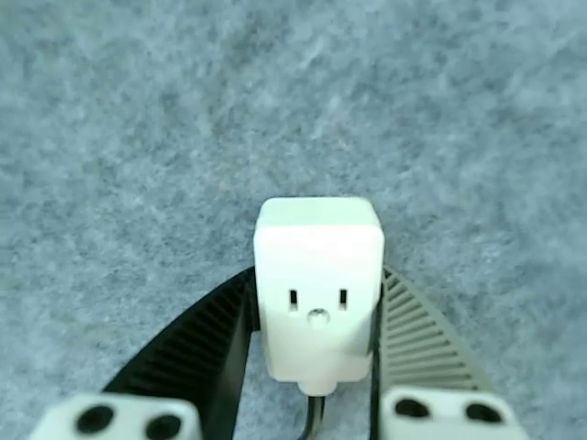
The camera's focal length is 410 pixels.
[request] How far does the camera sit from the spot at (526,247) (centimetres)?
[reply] I'd estimate 11.6cm.
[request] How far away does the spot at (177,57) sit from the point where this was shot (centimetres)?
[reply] The depth is 9.0cm.
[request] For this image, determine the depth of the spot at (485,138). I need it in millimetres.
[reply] Approximately 99mm.
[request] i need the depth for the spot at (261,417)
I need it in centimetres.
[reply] About 15.6cm from the camera.
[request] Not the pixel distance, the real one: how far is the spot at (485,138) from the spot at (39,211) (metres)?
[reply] It's about 0.115m.
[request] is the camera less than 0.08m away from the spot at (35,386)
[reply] nope
